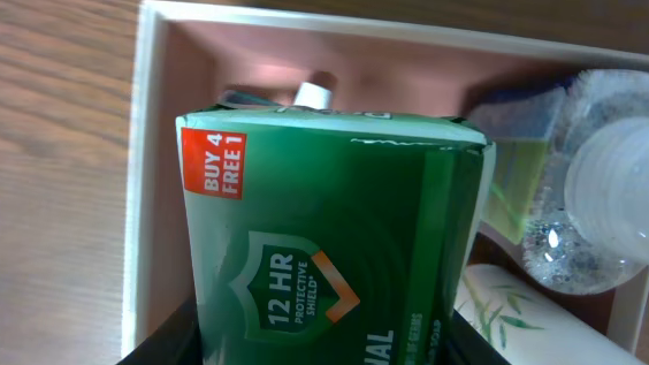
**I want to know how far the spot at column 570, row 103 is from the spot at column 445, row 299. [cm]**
9.8 centimetres

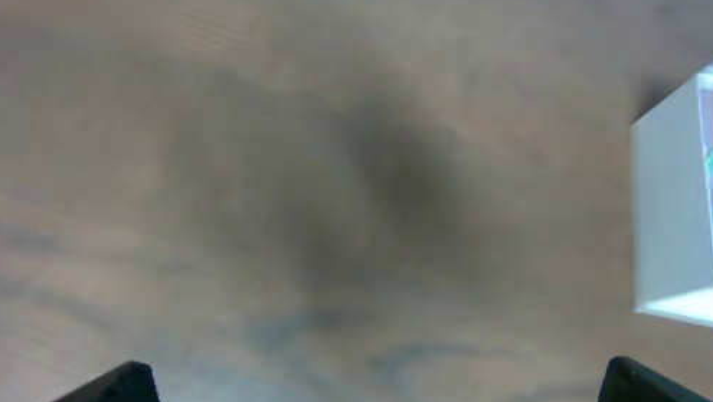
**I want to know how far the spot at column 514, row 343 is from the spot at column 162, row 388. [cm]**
27.2 centimetres

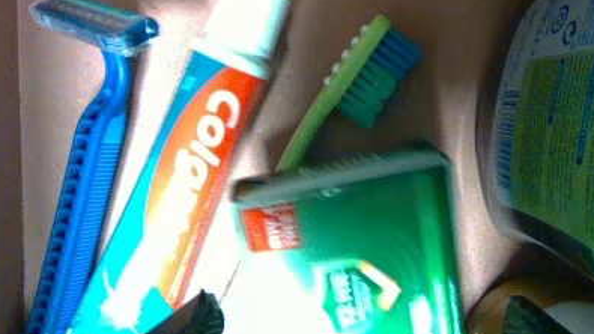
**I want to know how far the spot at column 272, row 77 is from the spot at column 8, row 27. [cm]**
7.5 centimetres

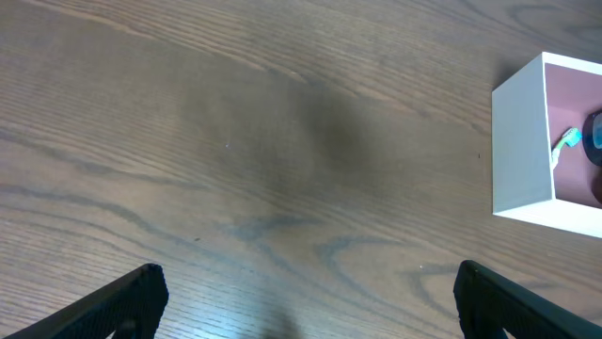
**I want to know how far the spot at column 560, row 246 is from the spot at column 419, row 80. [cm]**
28.8 centimetres

